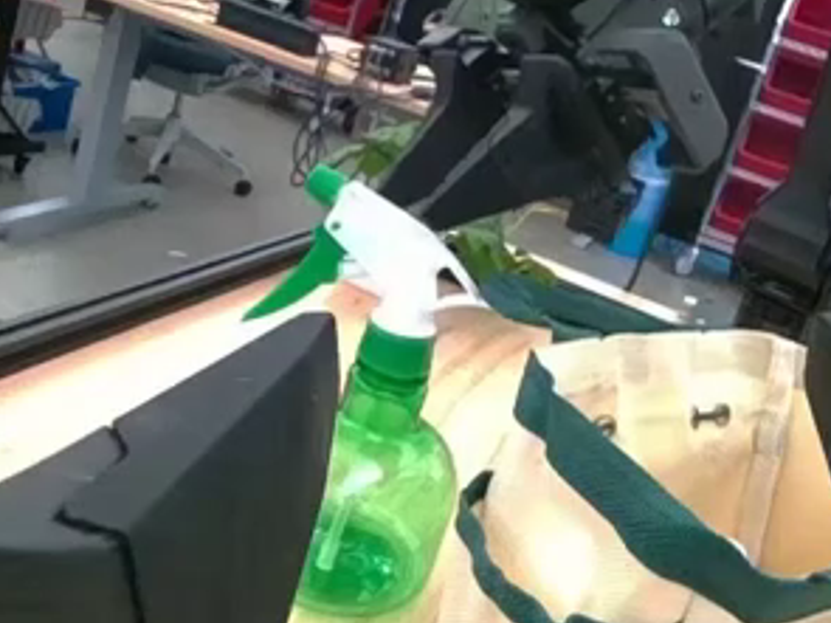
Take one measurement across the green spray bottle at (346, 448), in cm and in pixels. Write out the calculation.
Real span ≈ 16.9 cm
Edges: (326, 609), (379, 195)
Span in pixels = sqrt((379 - 326)^2 + (609 - 195)^2) = 417 px
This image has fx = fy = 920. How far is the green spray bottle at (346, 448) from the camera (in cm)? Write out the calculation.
Distance from the camera = focal length * real span / span in pixels = 920 * 16.9 / 417 = 37.3 cm
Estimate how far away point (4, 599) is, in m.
0.046
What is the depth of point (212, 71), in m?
3.260
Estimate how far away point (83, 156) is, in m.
2.939
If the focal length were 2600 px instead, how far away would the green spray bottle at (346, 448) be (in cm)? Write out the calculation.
Distance from the camera = focal length * real span / span in pixels = 2600 * 16.9 / 417 = 105.4 cm
